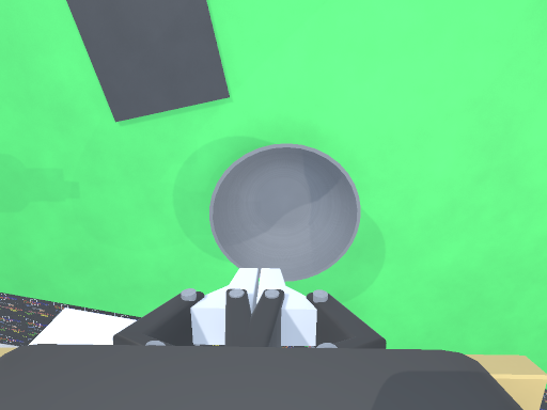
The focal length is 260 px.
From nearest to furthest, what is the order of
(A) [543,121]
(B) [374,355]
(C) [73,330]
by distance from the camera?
(B) [374,355] → (A) [543,121] → (C) [73,330]

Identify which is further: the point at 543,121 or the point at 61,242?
the point at 61,242

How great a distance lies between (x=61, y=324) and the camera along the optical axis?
136.9 centimetres

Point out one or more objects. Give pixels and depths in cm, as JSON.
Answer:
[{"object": "tile", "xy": [151, 53], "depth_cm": 21.8}, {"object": "bowl", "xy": [285, 210], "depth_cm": 27.0}]

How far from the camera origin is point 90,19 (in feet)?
0.685

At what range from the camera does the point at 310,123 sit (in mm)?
242

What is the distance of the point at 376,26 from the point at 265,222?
19.7 cm

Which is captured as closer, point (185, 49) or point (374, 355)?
point (374, 355)

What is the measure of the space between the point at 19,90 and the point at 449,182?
15.99 inches

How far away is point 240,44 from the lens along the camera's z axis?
21.8cm

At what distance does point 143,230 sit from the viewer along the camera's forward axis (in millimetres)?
282

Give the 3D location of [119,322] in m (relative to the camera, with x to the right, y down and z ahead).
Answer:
(-0.852, 0.652, 1.454)

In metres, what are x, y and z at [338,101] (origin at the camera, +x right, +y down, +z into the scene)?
(0.058, -0.092, 0.235)

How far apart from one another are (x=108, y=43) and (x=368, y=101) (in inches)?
8.80

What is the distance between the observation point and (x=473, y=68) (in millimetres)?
226

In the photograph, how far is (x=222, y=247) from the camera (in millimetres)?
237

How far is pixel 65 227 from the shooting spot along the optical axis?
28.0cm

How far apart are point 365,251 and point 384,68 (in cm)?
18.1
